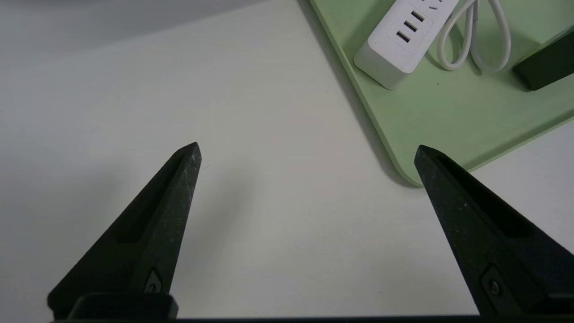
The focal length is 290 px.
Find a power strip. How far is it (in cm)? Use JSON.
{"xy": [393, 50], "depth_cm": 24.6}
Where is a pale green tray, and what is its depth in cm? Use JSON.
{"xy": [465, 112], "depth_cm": 28.0}
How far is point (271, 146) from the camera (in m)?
0.245
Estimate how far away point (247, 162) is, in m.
0.239
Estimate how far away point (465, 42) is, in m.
0.285
